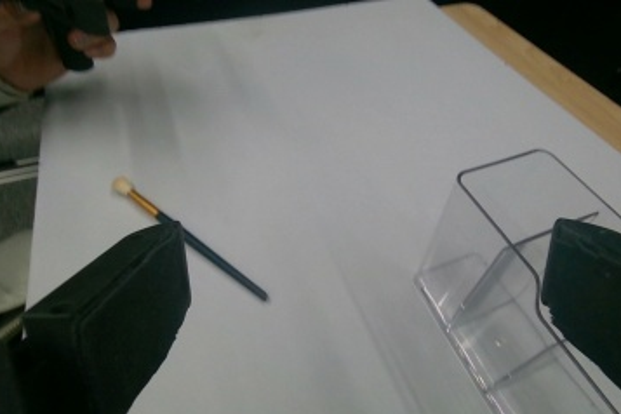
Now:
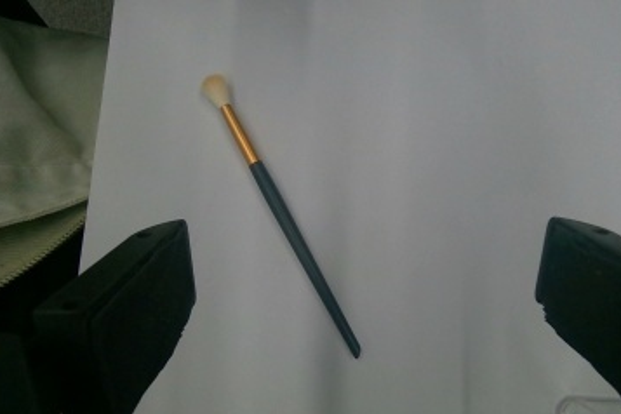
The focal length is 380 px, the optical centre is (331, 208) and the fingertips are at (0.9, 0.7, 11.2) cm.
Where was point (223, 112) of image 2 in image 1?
[130, 195]
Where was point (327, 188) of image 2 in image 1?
[216, 216]
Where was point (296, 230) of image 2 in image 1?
[202, 244]
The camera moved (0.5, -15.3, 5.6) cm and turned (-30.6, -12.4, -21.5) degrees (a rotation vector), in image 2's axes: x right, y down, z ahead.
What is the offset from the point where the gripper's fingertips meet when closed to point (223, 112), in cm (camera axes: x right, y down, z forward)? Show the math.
Same point in image 1: (130, 195)
Lens distortion: small
With the camera's turn undone = (130, 195) rotated by (30.6, 12.4, 21.5) degrees = (255, -93)
Parallax in y = -93 - 112 = -205 px
Pixels from centre = -93 - 208 = -301 px
Depth = (focal length * move down - pixels from centre * move ahead) / parallax = (380 * (-15.3) - (-301) * 5.6) / (-205) = (-5814 - (-1685.6)) / (-205) = -4128.4 / (-205) = 20.1 cm
Right of the camera = (x - centre x) * depth / focal length = (223 - 331) * 20.1 / 380 = -5.7 cm
Down from the camera = (y - centre y) * depth / focal length = (112 - 208) * 20.1 / 380 = -5.1 cm
From the fingertips = (right, down, depth) - fingertips = (-5.7, -5.1, 20.1) - (0.9, 0.7, 11.2) = (-6.6, -5.8, 8.9) cm
Would the fingertips close on that exact spot? no
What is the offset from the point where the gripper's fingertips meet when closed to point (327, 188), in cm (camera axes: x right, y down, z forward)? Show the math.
Same point in image 1: (216, 216)
Lens distortion: small
With the camera's turn undone = (216, 216) rotated by (30.6, 12.4, 21.5) degrees = (337, -33)
Parallax in y = -33 - 188 = -221 px
Pixels from centre = -33 - 208 = -241 px
Depth = (focal length * move down - pixels from centre * move ahead) / parallax = (380 * (-15.3) - (-241) * 5.6) / (-221) = (-5814 - (-1349.6)) / (-221) = -4464.4 / (-221) = 20.2 cm
Right of the camera = (x - centre x) * depth / focal length = (327 - 331) * 20.2 / 380 = -0.2 cm
Down from the camera = (y - centre y) * depth / focal length = (188 - 208) * 20.2 / 380 = -1.1 cm
From the fingertips = (right, down, depth) - fingertips = (-0.2, -1.1, 20.2) - (0.9, 0.7, 11.2) = (-1.1, -1.8, 9.0) cm
Would the fingertips close on that exact spot? no
